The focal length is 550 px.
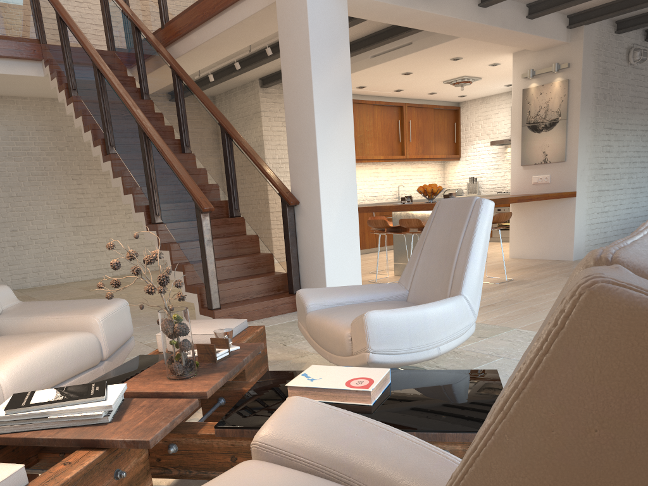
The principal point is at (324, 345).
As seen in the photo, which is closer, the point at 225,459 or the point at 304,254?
the point at 225,459

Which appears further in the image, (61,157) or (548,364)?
(61,157)

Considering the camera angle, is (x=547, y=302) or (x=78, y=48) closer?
(x=547, y=302)

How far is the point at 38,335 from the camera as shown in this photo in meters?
2.97

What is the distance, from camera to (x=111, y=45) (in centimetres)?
766

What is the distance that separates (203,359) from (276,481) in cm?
127

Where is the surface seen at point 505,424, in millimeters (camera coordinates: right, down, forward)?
(125, 54, 379)

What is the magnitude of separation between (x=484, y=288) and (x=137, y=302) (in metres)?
4.03

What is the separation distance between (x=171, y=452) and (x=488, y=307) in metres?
3.77

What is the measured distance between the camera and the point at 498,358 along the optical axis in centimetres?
347

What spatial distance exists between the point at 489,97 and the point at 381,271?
5604 millimetres

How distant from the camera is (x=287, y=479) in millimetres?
1255

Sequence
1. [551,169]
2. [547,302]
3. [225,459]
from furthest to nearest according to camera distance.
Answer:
[551,169], [547,302], [225,459]

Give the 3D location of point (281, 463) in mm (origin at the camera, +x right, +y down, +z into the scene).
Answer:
(-102, 286, 1339)

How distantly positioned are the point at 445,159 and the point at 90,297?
774cm

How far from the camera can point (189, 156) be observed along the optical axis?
6.55 meters

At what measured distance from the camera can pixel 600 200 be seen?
776cm

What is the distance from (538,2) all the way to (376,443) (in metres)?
6.84

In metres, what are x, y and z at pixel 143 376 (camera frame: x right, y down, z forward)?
(-0.74, 0.13, 2.27)

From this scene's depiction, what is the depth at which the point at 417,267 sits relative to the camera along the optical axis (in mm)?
3288

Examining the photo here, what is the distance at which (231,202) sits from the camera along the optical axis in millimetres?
5980

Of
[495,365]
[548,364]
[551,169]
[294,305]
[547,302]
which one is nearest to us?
[548,364]

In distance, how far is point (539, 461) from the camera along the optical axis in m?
0.37
